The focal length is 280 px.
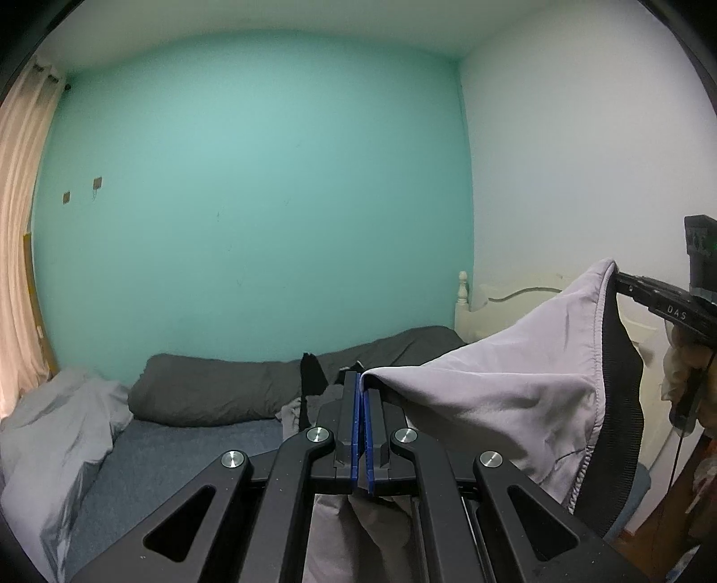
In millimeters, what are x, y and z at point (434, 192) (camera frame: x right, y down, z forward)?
(422, -665, 1498)

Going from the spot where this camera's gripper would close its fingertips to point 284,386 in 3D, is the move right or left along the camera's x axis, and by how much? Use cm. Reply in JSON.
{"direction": "left", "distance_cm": 34.5}

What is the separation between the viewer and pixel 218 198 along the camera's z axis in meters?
1.131

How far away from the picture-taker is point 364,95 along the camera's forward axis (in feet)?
4.106

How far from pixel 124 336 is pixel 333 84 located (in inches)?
70.06

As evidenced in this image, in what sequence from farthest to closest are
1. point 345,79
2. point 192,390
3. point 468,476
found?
point 345,79 → point 192,390 → point 468,476

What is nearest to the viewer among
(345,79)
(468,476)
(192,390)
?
(468,476)

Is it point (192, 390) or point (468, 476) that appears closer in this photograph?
point (468, 476)

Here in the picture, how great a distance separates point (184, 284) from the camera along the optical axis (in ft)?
3.797

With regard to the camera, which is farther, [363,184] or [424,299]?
[424,299]

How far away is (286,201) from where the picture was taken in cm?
124.8

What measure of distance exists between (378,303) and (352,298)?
15.8 cm

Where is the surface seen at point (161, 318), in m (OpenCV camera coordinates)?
(-1.014, 0.065, 1.136)

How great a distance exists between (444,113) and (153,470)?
7.835 feet

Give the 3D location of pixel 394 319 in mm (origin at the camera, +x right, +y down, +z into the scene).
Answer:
(183, 81, 1564)

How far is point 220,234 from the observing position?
1.174 m

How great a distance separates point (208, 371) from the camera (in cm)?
111.6

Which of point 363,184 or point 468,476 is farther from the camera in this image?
point 363,184

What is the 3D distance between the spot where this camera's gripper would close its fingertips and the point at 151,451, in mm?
1182

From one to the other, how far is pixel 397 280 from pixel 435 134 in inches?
37.58

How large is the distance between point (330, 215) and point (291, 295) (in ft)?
1.465

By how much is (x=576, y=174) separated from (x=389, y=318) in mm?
1259

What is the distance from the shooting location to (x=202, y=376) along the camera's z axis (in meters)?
1.081

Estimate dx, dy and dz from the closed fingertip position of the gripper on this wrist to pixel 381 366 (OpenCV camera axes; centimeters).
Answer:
(9.2, 25.8, 119.3)

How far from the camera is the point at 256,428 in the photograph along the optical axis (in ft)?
3.395

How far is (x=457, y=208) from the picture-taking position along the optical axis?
1.564 meters

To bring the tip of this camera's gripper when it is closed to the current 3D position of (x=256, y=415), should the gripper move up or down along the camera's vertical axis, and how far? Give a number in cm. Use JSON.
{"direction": "down", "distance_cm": 43.8}
